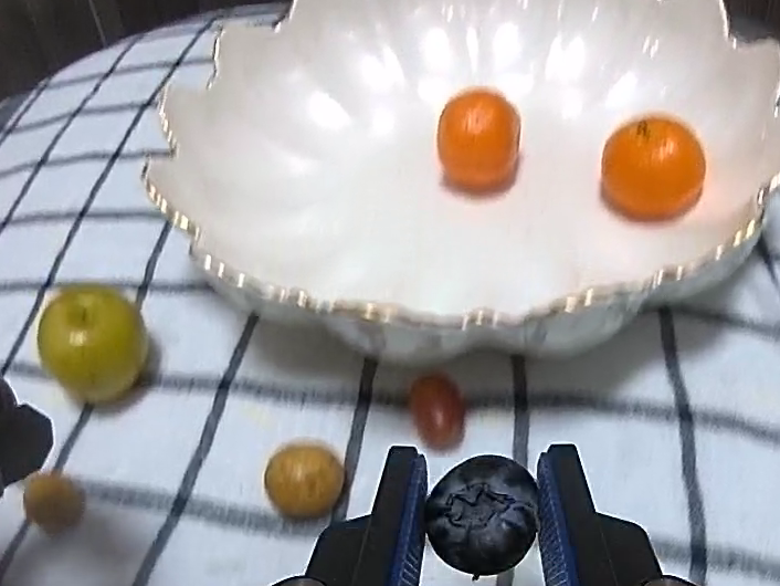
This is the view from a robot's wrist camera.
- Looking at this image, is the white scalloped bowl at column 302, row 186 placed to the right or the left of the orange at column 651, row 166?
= left
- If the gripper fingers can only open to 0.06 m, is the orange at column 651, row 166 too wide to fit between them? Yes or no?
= no
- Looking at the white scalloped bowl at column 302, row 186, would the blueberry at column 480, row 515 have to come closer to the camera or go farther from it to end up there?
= farther
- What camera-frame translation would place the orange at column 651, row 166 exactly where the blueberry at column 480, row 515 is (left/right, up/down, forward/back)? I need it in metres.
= left 0.072, then down 0.086, then back 0.172
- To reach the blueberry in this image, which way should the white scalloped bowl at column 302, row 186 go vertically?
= down
